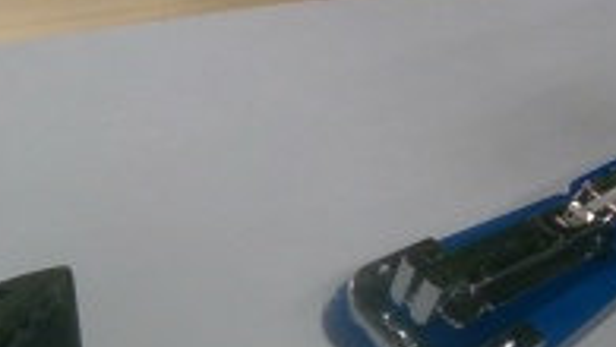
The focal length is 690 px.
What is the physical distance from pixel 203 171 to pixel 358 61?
0.429 ft

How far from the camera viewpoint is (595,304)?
0.24 m

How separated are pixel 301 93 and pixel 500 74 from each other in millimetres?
125

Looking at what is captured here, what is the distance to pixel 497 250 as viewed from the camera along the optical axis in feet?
0.70

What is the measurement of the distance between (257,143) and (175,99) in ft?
0.14

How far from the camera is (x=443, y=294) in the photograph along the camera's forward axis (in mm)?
186

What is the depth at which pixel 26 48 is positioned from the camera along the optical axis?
1.036 feet

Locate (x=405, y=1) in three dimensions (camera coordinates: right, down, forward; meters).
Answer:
(0.061, -0.106, 0.441)

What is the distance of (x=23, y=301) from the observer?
0.08 metres

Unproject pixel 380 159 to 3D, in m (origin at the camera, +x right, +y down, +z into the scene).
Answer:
(0.031, -0.006, 0.299)

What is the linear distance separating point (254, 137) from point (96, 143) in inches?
2.52

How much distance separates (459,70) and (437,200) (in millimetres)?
121

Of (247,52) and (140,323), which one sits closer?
(140,323)

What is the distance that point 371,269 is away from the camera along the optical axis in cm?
21.7

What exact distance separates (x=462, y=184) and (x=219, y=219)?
11.0 cm

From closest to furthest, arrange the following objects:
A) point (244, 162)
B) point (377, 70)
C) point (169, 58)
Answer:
point (244, 162), point (169, 58), point (377, 70)

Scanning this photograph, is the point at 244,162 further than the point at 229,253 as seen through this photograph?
Yes

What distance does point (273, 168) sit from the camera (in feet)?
0.92

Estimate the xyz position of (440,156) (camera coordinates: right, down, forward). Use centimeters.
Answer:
(6.0, -0.7, 31.1)

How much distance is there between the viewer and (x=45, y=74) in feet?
0.99

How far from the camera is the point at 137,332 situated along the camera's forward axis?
20.2cm

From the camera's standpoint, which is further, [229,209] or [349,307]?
[229,209]

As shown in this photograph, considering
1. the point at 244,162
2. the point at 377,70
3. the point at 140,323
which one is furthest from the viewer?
the point at 377,70
